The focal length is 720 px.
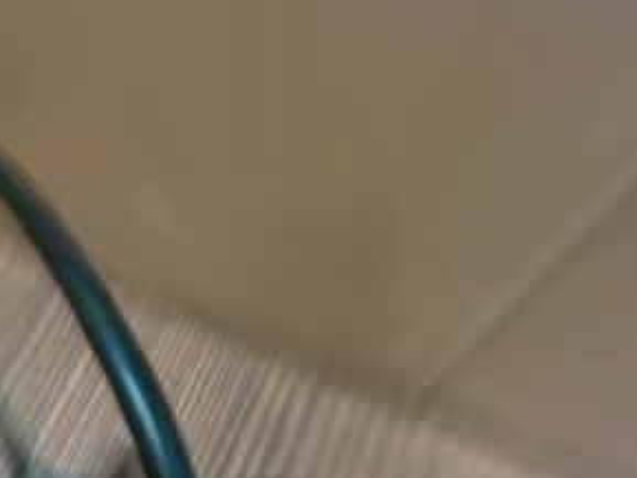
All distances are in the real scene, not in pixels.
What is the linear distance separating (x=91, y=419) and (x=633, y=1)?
214mm

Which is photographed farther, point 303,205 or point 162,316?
point 162,316

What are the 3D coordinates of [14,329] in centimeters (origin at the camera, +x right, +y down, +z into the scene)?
(-12.2, 3.7, 27.1)

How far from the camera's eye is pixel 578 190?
0.580ft

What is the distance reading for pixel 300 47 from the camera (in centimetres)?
16.2

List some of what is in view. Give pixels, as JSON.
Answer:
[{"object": "dark cord", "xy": [113, 364]}]

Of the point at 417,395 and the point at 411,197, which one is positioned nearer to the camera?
the point at 411,197

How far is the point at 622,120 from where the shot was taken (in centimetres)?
15.9

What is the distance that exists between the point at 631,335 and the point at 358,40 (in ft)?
0.38

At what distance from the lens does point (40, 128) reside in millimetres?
210

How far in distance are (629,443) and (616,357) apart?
0.05 meters

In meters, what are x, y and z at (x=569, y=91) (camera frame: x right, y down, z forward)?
(0.049, -0.029, 0.156)

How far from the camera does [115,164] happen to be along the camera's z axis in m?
0.21

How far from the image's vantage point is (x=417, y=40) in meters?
0.15

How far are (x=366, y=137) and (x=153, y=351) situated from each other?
0.14 meters

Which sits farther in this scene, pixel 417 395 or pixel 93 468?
pixel 417 395

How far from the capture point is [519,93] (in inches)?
6.27

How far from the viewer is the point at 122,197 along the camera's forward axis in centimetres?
22.7
